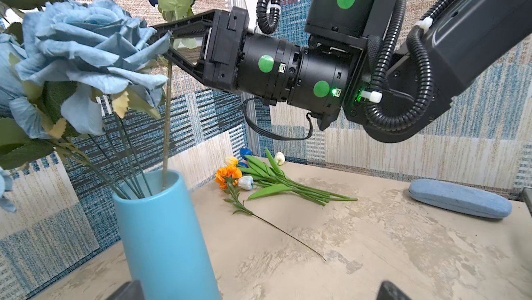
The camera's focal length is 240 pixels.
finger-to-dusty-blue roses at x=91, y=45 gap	17.4 cm
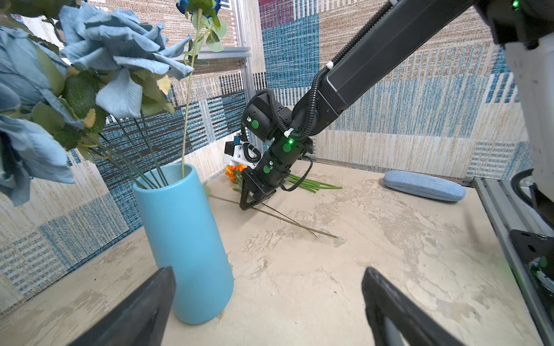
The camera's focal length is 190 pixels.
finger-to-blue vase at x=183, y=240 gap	17.8 cm
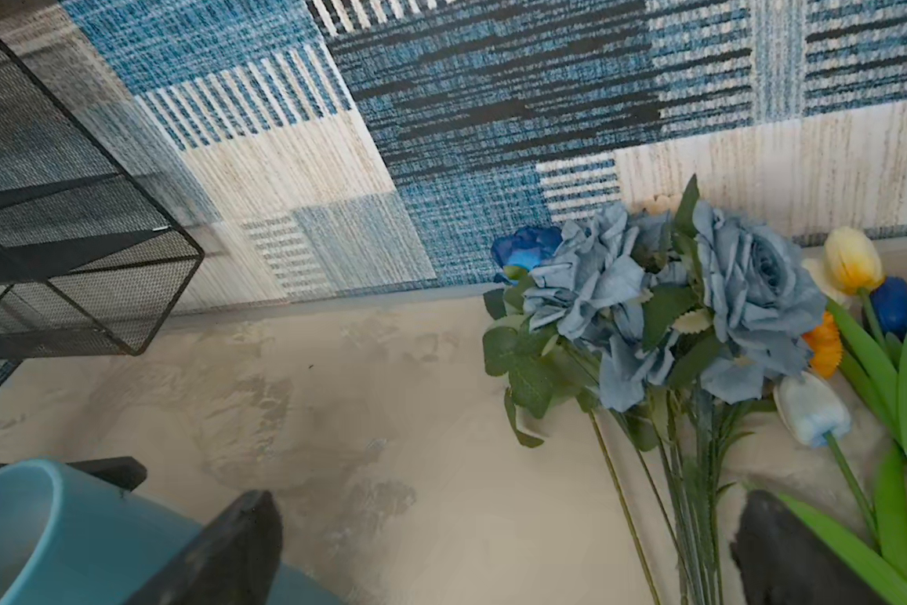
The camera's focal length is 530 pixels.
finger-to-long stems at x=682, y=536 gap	27.9 cm
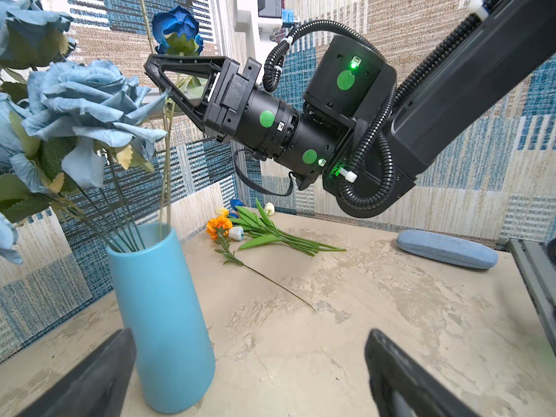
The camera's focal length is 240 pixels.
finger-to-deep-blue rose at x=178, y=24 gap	38.0 cm
